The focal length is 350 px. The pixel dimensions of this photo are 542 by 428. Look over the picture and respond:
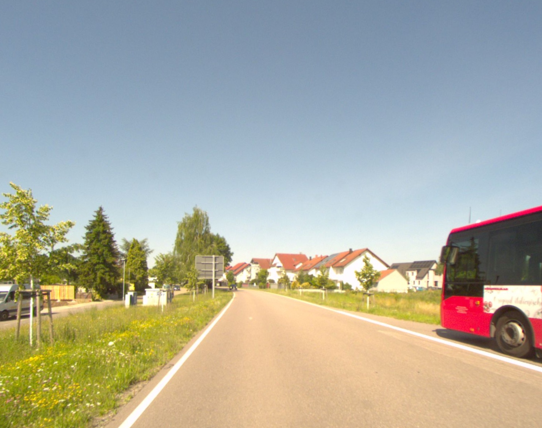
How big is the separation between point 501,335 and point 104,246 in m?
50.8

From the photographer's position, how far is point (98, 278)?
47.5m

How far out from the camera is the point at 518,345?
264 inches

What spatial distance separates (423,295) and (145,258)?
53206 mm

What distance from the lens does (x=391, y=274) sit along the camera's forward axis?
260 ft

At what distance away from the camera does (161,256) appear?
22.3m

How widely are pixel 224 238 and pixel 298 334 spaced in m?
68.6

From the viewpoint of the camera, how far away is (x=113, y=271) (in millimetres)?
49000

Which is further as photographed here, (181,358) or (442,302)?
(442,302)

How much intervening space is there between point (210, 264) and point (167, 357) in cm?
3030

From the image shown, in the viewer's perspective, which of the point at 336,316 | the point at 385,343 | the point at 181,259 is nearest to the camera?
the point at 385,343

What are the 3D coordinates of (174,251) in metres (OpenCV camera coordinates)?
(-18.02, 6.88, 62.47)

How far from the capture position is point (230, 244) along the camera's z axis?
77.5m

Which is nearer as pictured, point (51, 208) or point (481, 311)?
point (481, 311)

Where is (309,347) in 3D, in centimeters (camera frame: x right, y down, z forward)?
(96, 334, 833)

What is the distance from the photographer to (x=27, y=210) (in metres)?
8.42

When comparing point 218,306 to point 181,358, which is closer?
point 181,358

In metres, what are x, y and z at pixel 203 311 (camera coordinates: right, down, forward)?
(-3.78, 5.29, 18.23)

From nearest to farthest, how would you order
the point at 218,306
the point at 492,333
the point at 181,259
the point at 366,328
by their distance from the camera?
the point at 492,333, the point at 366,328, the point at 218,306, the point at 181,259

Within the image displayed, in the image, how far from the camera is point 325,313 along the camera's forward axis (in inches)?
707

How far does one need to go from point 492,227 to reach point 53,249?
1044cm

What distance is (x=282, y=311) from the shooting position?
1915 cm

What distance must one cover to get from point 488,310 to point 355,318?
8.00 meters
